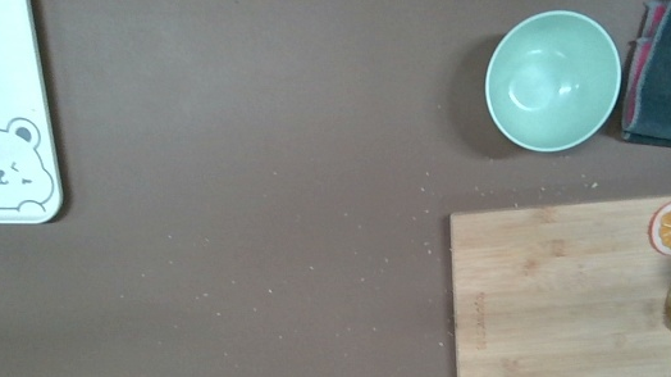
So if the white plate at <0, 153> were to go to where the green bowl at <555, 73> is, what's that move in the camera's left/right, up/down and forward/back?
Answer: Right by 57.5cm, up by 6.3cm and back by 5.8cm.
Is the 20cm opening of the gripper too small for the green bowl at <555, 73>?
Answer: No.
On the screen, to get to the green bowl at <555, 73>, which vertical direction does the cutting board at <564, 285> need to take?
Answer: Up.
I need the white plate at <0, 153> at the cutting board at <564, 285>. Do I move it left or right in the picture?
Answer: Right.
